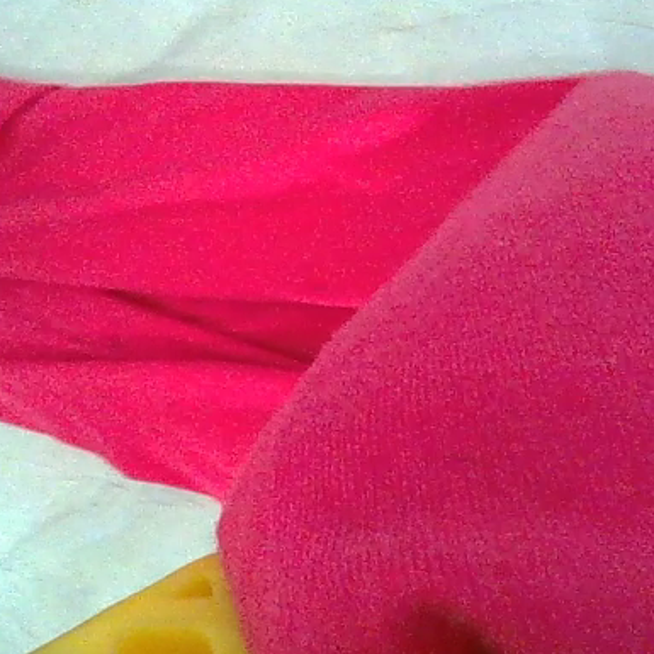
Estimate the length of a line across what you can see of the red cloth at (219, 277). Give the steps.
Physical span ≈ 19.5 cm
Edge pixels: (215, 495), (223, 84)
Apparent span = √((223 - 215)² + (495 - 84)²) = 411 px
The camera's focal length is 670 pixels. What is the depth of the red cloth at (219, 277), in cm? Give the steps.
Depth = focal length × physical span / apparent span = 670 × 19.5 / 411 = 31.8 cm
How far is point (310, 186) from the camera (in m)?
0.283
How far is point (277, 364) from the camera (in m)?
0.295
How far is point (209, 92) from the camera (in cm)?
31.1
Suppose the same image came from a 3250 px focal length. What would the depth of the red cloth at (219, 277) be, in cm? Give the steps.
Depth = focal length × physical span / apparent span = 3250 × 19.5 / 411 = 154.2 cm
